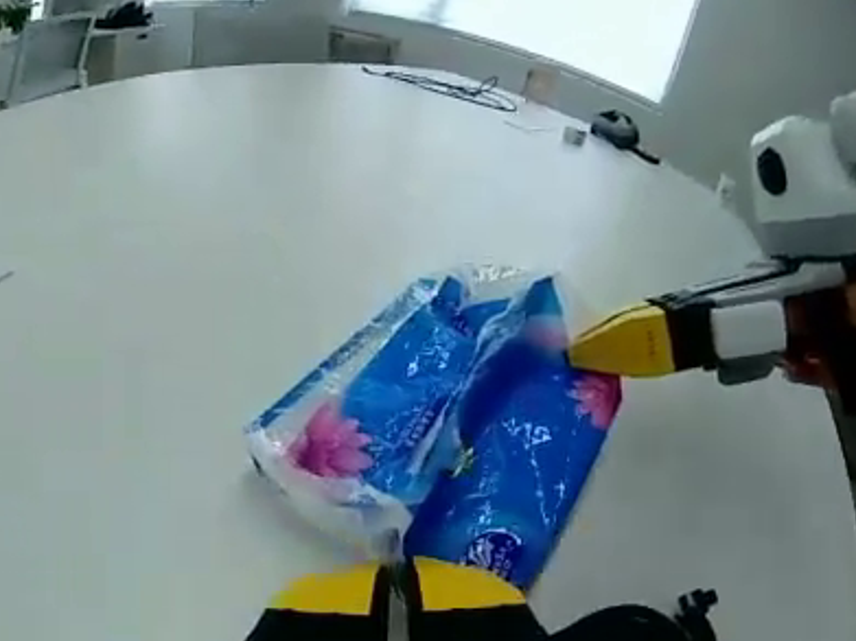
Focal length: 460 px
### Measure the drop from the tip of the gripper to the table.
2.8 centimeters.

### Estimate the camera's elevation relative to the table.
14.6 centimeters.

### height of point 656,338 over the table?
6.5 centimeters.

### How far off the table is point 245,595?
0.0 centimeters.

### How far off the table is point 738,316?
9.2 centimeters.

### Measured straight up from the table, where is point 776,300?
10.7 centimeters.

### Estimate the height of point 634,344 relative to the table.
5.8 centimeters.

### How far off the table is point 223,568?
0.0 centimeters.

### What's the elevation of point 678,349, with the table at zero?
6.6 centimeters.

